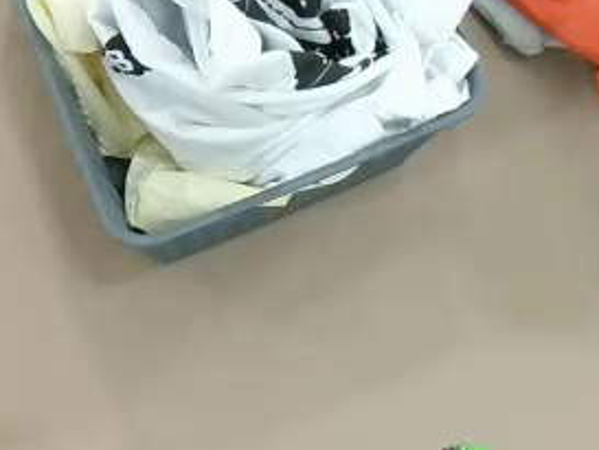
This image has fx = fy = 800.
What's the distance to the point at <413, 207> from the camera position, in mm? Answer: 543 millimeters
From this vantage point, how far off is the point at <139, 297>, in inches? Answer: 20.1 inches
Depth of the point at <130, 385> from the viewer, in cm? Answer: 50.0 centimeters
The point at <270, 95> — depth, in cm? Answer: 38.8 centimeters
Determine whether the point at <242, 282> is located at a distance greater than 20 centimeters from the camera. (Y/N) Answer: Y
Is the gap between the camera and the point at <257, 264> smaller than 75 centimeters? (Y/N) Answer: Y
